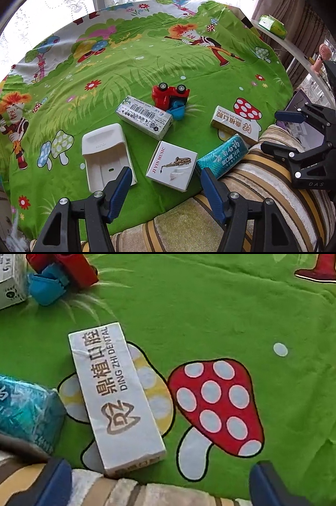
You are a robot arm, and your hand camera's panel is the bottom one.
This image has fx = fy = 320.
From the image, the width of the dental box at (x=115, y=398) is estimated at 3.0 centimetres.
The dental box at (x=115, y=398) lies at roughly 15.5 centimetres from the camera.
